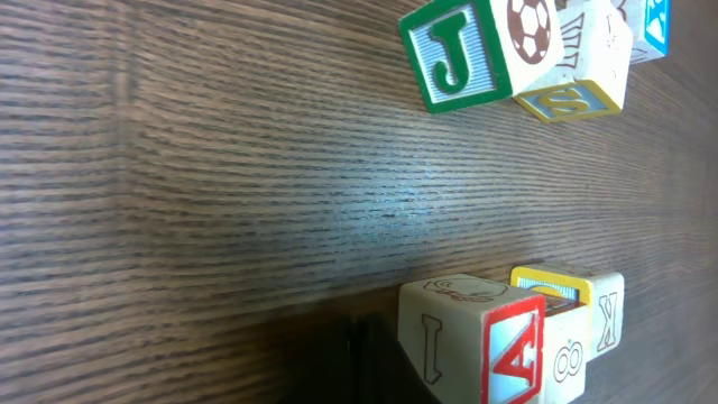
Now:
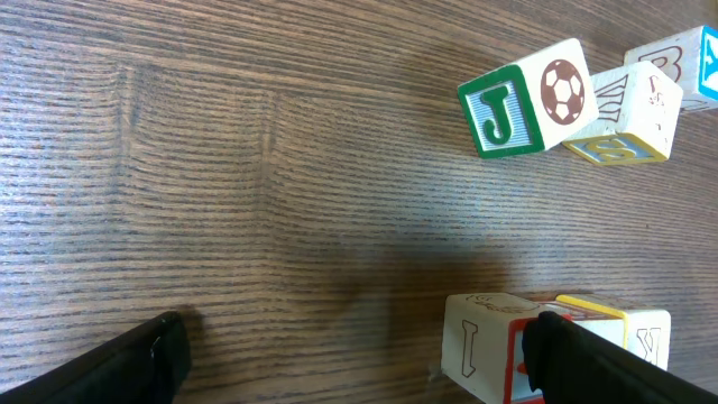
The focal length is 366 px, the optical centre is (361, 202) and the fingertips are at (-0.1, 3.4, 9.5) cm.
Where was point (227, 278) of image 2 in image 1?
[70, 306]
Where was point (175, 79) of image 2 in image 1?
out of view
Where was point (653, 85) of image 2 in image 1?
[609, 26]
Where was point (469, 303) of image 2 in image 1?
[428, 293]
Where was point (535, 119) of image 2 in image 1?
[502, 54]
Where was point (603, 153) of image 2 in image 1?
[554, 107]
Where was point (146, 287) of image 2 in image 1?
out of view
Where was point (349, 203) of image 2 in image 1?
[264, 176]
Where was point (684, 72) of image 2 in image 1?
[630, 17]
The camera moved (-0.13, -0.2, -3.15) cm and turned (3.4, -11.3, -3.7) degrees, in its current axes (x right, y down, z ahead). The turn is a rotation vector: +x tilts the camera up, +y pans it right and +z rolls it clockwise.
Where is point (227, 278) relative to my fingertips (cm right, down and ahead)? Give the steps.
Same point in image 1: (70, 306)
Lens distortion: small
Without the rotation = (70, 306) rotated by (-3.4, 11.3, 3.7) degrees = (164, 301)
Shift in x = 164 - 227 = -63 px
Pixels from centre = 164 - 361 = -197 px
Depth = (focal length * move right - pixels from centre * move ahead) / shift = (366 * (-0.13) - (-197) * (-3.15)) / (-63) = (-47.58 - 620.55) / (-63) = -668.13 / (-63) = 10.6 cm
Right of the camera = (x - centre x) * depth / focal length = (227 - 361) * 10.6 / 366 = -3.9 cm
Down from the camera = (y - centre y) * depth / focal length = (278 - 202) * 10.6 / 366 = 2.2 cm
Offset = (right, down, depth) - fingertips = (-3.9, 2.2, 10.6) - (-0.1, 3.4, 9.5) = (-3.8, -1.2, 1.1) cm
Would the fingertips close on that exact spot? maybe
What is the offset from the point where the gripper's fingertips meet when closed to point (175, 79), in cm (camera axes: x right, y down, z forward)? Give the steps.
Same point in image 1: out of view, so can't triangulate
Estimated depth: about 9.7 cm
Right of the camera = (x - centre x) * depth / focal length = (175 - 361) * 9.7 / 366 = -4.9 cm
Down from the camera = (y - centre y) * depth / focal length = (79 - 202) * 9.7 / 366 = -3.3 cm
Offset = (right, down, depth) - fingertips = (-4.9, -3.3, 9.7) - (-0.1, 3.4, 9.5) = (-4.8, -6.7, 0.2) cm
Would the fingertips close on that exact spot? no
